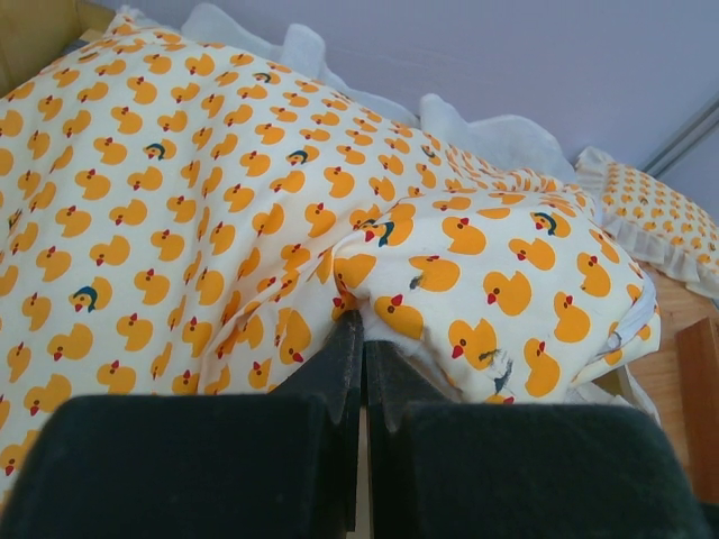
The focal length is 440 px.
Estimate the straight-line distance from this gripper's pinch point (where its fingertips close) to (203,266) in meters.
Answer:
0.09

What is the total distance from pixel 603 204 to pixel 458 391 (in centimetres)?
57.4

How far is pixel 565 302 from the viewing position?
14.2 centimetres

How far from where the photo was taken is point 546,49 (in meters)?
0.55

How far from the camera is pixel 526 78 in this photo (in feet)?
1.90

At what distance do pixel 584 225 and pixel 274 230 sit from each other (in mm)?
126

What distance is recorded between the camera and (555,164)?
0.47 meters

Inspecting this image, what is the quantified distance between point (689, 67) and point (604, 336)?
2.245ft

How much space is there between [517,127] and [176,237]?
0.38m

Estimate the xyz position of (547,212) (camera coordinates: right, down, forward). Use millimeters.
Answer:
(65, -22, 157)

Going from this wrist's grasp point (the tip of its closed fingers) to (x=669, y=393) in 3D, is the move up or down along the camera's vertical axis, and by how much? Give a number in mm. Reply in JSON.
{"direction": "down", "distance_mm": 114}

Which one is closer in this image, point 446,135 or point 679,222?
point 446,135

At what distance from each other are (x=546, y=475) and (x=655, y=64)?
0.75 m

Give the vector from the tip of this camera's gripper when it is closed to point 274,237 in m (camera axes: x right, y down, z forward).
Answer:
(-0.040, -0.034, 0.045)

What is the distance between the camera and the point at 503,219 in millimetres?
150

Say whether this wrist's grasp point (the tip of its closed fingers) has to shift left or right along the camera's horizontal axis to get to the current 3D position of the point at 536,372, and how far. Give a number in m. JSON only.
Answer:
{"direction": "right", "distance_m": 0.052}

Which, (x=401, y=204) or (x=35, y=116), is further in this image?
(x=35, y=116)

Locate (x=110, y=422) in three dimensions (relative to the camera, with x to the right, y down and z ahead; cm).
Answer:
(-1.9, 1.1, 3.3)

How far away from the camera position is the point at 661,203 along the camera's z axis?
0.60 m

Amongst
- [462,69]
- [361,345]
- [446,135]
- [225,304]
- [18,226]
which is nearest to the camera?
[361,345]

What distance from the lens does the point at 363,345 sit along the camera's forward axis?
115 mm

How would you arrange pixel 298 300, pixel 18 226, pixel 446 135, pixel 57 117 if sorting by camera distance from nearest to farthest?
pixel 298 300, pixel 18 226, pixel 57 117, pixel 446 135

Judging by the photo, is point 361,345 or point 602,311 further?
point 602,311

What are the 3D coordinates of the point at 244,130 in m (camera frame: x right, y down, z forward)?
(-0.064, -0.075, 0.230)

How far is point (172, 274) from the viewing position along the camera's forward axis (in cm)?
19.7

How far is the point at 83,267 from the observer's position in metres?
0.19

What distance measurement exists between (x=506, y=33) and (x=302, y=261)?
1.584ft
